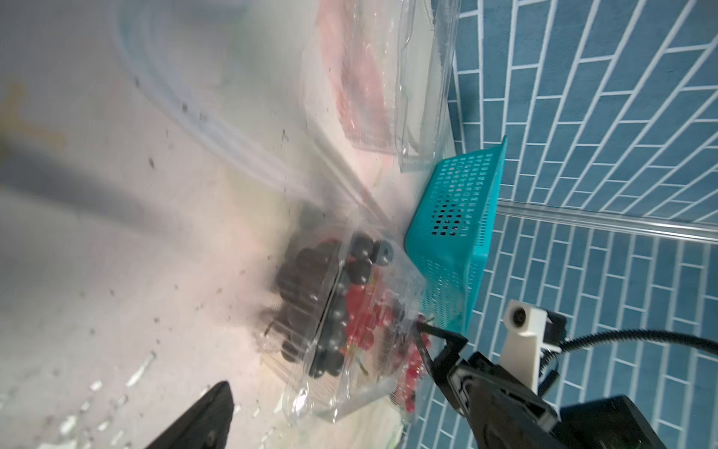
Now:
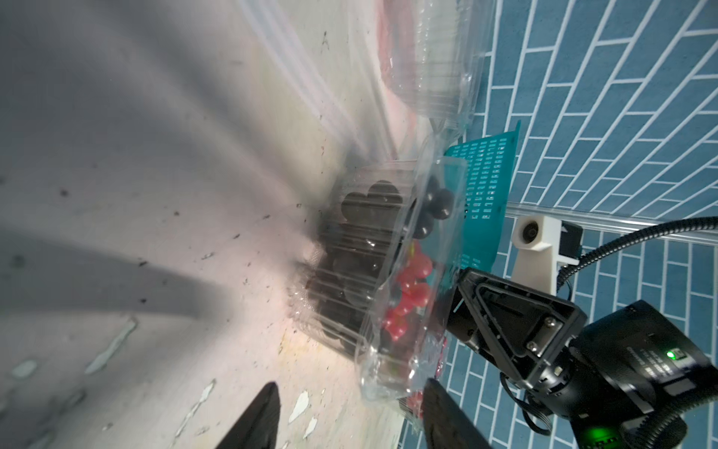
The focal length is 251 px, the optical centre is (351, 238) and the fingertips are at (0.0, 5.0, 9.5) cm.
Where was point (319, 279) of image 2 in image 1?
[278, 323]
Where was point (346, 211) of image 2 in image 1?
[299, 265]
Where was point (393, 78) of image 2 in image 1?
[358, 135]
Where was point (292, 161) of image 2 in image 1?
[261, 229]
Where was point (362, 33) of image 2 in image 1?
[321, 114]
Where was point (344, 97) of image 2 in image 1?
[306, 168]
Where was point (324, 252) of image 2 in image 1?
[282, 300]
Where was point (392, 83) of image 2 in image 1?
[356, 139]
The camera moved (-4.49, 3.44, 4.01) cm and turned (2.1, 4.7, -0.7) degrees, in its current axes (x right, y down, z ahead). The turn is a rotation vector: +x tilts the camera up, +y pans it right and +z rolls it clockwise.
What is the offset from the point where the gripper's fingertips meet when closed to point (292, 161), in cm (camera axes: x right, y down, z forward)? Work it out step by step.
In image 1: (261, 229)
Lens distortion: small
Corrected for the turn = (261, 229) rotated by (-2.1, -4.7, 0.7) degrees = (237, 237)
Shift in y = 237 - 161 = 76 px
Pixels from centre = 237 - 238 = -1 px
Depth = (focal length · move down - pixels from centre · move ahead) / shift = (251 · 3.44 - (-1) · 4.01) / 76 = (863.44 - (-4.01)) / 76 = 867.45 / 76 = 11.4 cm
Right of the camera ≈ -2.7 cm
Down from the camera ≈ -3.3 cm
Offset = (right, down, depth) - fingertips = (-2.7, -3.3, 11.4) - (0.0, 5.0, 9.5) = (-2.7, -8.3, 1.9) cm
Between the fingers? no
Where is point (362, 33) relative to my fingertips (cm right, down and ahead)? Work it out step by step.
In image 1: (321, 114)
Lens distortion: small
Corrected for the turn = (321, 114) rotated by (-2.1, -4.7, 0.7) degrees = (302, 123)
Shift in y = 123 - 33 = 90 px
Pixels from centre = 123 - 238 = -115 px
Depth = (focal length · move down - pixels from centre · move ahead) / shift = (251 · 3.44 - (-115) · 4.01) / 90 = (863.44 - (-461.15)) / 90 = 1324.59 / 90 = 14.7 cm
Right of the camera ≈ 0.6 cm
Down from the camera ≈ -11.3 cm
Offset = (right, down, depth) - fingertips = (0.6, -11.3, 14.7) - (0.0, 5.0, 9.5) = (0.6, -16.3, 5.2) cm
Between the fingers? no
